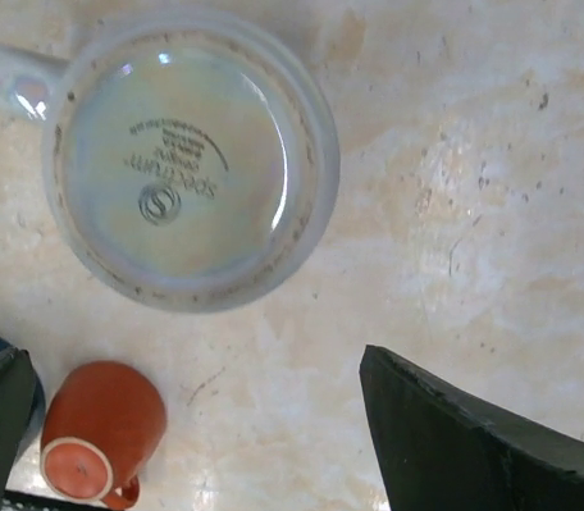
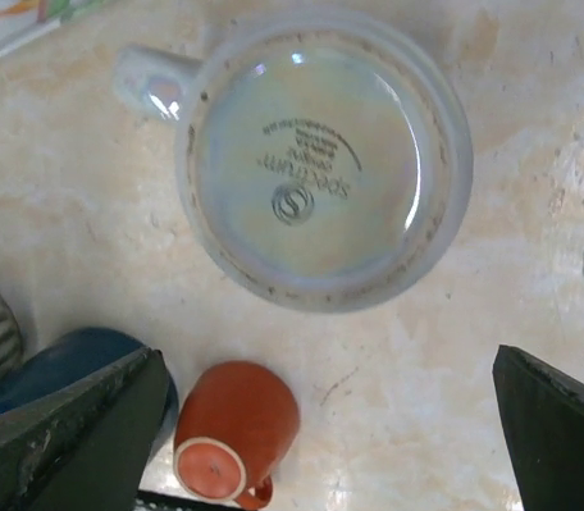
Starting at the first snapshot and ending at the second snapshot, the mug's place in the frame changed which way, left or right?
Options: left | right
right
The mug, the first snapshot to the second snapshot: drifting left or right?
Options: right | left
right
